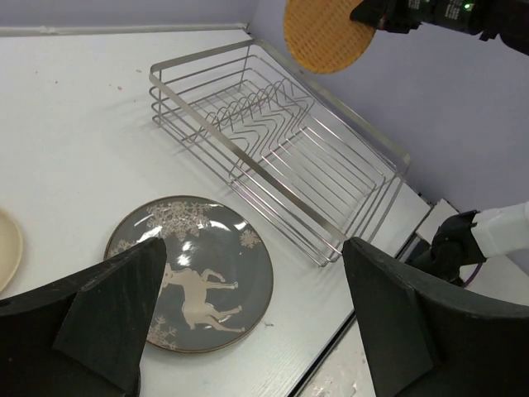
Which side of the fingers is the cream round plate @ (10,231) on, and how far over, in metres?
0.276 m to the left
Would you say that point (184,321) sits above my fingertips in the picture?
no
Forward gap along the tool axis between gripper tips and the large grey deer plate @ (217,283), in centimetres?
about 10.2 cm
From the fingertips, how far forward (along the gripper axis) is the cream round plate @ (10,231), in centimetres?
about 11.6 cm
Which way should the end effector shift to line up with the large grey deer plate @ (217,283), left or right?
left
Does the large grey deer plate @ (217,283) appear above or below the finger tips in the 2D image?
below
